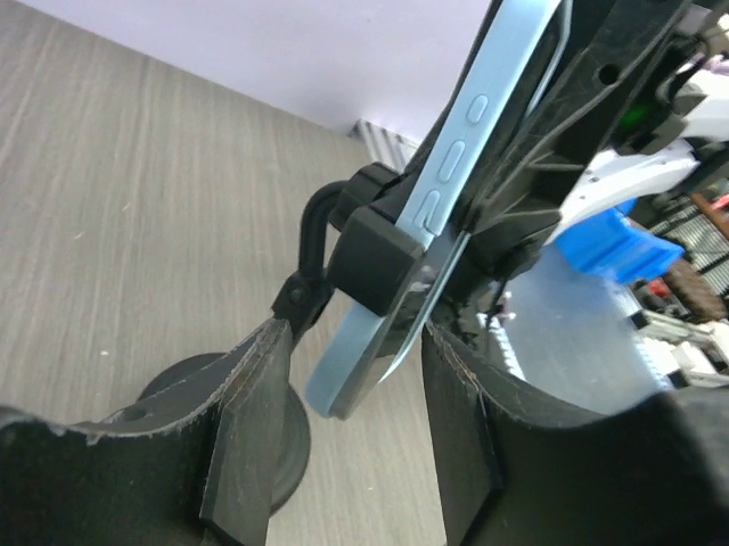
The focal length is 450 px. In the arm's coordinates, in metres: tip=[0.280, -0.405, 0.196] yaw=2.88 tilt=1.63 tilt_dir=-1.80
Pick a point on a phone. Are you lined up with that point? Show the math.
Phone: at (358, 358)
Where the gripper would land if lowered straight down: (355, 329)
Error right in the picture: about 0.000 m
Error up in the picture: about -0.012 m
Picture right, in the arm's axes = (cos(yaw), sin(yaw)) = (cos(2.88), sin(2.88)) = (-0.966, 0.259)
Picture up, in the arm's axes = (-sin(yaw), cos(yaw)) = (-0.259, -0.966)
Move = error right * picture right + error up * picture up = 0.000 * (-0.966, 0.259) + (-0.012) * (-0.259, -0.966) = (0.003, 0.012) m
New position = tip + move = (0.280, -0.405) + (0.003, 0.012) = (0.283, -0.393) m
Length of the move = sqrt(0.003^2 + 0.012^2) = 0.012 m
Lined up (within 0.02 m)? 0.012 < 0.02, so yes
